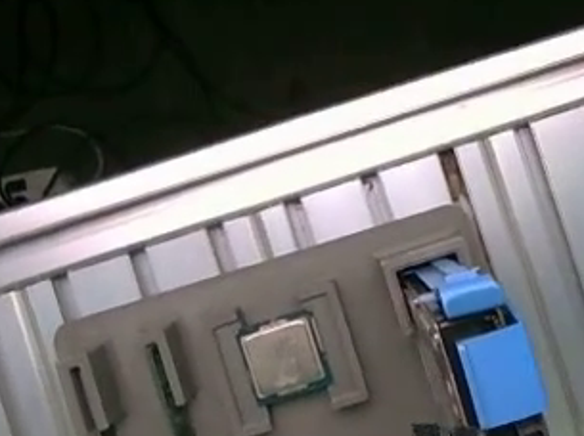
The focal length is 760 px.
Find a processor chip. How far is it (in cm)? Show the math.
Location: (284, 354)
Opposite edges: (273, 322), (295, 394)
Size in the image = √((295 − 273)² + (394 − 322)²) = 75 px
Actual size ≈ 3.5 cm
Depth = focal length × actual size ÷ size in the image = 760 × 3.5 ÷ 75 = 35.5 cm
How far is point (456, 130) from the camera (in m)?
0.38
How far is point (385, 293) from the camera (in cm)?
36.4
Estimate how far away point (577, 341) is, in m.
0.38
